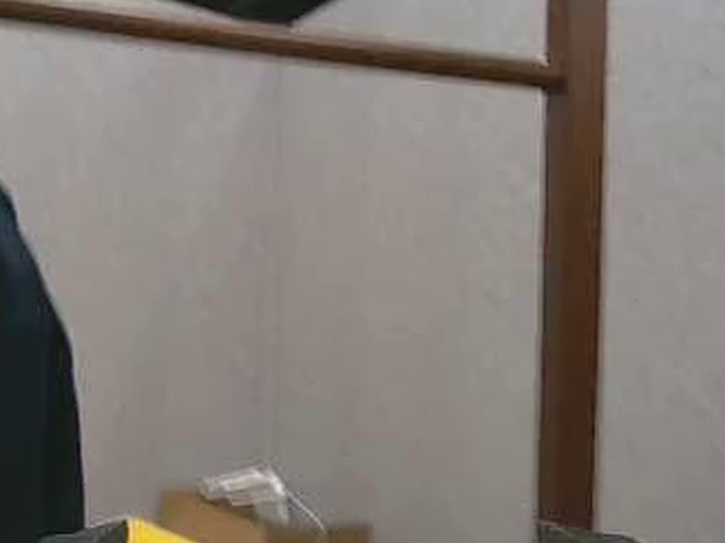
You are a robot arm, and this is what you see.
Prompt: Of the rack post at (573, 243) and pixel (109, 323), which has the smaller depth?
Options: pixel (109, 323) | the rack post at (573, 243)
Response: the rack post at (573, 243)

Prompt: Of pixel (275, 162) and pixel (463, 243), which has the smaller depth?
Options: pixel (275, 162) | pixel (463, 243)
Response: pixel (463, 243)

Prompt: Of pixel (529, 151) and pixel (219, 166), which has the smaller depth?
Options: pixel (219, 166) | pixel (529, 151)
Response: pixel (529, 151)

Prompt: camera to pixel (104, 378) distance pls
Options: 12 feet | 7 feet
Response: 7 feet

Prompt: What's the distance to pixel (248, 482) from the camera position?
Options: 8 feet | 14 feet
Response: 8 feet

